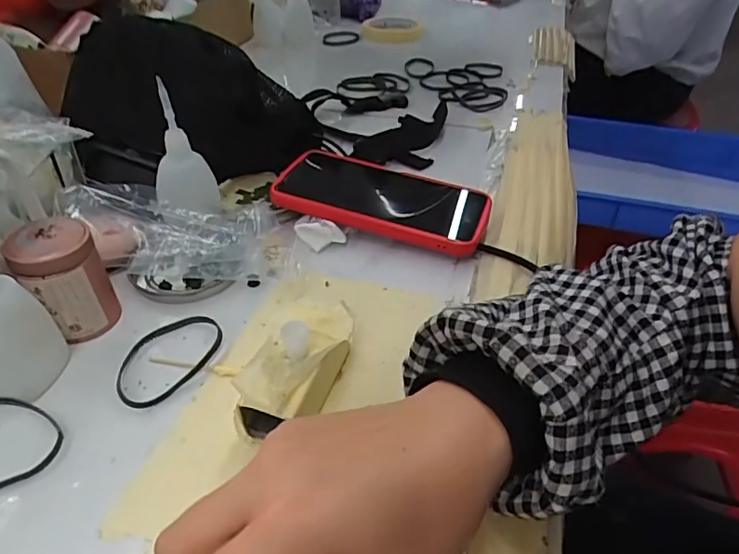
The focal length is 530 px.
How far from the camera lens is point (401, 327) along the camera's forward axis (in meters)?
0.34

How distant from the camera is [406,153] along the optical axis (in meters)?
0.52

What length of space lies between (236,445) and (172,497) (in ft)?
0.12

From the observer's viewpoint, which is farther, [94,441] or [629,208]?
[629,208]

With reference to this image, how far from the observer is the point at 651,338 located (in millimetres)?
257

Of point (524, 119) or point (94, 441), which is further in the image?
point (524, 119)

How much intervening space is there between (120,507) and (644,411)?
0.838ft

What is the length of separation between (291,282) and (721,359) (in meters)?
0.26

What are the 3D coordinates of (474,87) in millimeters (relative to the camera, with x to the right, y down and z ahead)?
(133, -239, 662)

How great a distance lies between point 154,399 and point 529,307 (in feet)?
0.68

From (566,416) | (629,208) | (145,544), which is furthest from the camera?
(629,208)

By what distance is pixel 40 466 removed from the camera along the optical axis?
0.867ft

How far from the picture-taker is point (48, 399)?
294mm

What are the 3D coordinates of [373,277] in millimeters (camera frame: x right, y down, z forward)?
(3, 0, 377)

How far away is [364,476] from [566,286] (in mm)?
169

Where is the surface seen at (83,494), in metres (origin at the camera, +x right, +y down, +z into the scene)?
(-0.137, 0.104, 0.255)

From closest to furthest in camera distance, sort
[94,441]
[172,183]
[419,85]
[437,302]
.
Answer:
[94,441] < [437,302] < [172,183] < [419,85]

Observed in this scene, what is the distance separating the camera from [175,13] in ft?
2.12

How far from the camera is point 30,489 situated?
0.26m

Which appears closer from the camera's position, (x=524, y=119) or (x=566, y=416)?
(x=566, y=416)

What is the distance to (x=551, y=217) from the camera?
1.455 ft

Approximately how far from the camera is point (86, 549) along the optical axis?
0.769 ft
